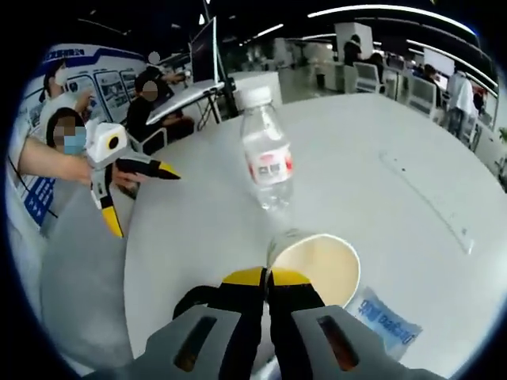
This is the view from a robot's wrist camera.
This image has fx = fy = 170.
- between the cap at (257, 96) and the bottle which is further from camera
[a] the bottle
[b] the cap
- [a] the bottle
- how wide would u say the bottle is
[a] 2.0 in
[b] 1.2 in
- [a] 2.0 in
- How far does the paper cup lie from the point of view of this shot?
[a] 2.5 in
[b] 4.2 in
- [b] 4.2 in
